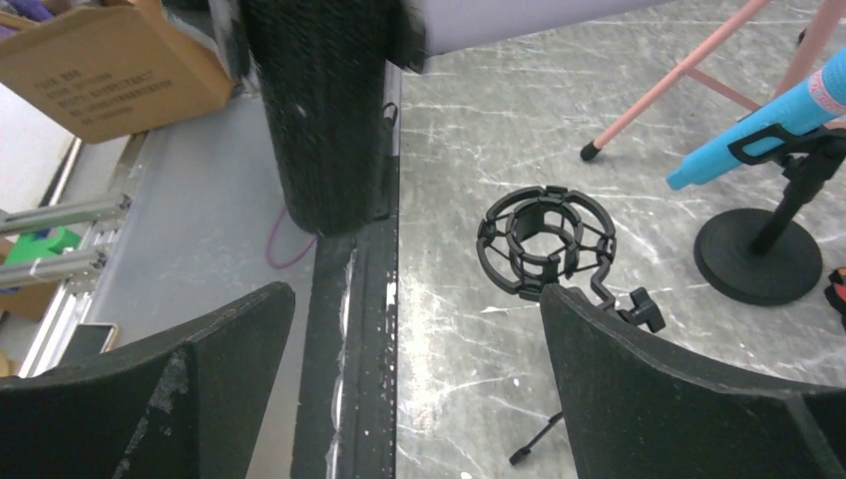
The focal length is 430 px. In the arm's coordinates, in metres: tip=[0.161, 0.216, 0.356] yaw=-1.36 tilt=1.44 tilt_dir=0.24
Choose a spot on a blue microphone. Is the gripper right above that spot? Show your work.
Blue microphone: at (809, 105)
Going straight down, the gripper lands at: (508, 437)
Gap right in the picture ≈ 0.245 m
Gap up in the picture ≈ 0.176 m
Picture right, in the arm's axes = (cos(yaw), sin(yaw)) = (cos(-1.36), sin(-1.36)) = (0.209, -0.978)
Picture up, in the arm's axes = (-sin(yaw), cos(yaw)) = (0.978, 0.209)
Move = gap right * picture right + gap up * picture up = 0.245 * (0.209, -0.978) + 0.176 * (0.978, 0.209) = (0.223, -0.203) m
Target = tip + move = (0.161, 0.216) + (0.223, -0.203) = (0.384, 0.013) m
Length of the move = sqrt(0.223^2 + (-0.203)^2) = 0.302 m
Lined up (within 0.02 m)? 0.302 >= 0.02, so no
